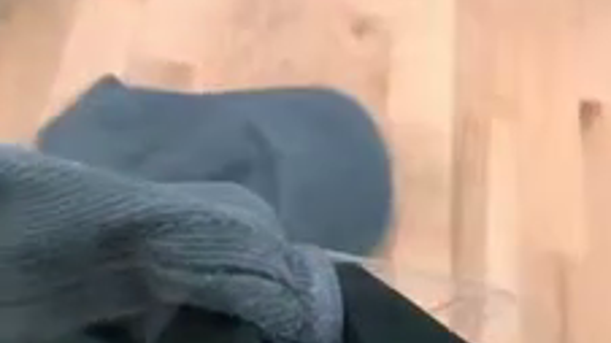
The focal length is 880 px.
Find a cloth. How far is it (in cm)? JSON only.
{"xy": [287, 141], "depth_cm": 55.7}
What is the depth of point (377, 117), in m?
0.624
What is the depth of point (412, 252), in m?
0.569
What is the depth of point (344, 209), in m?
0.548
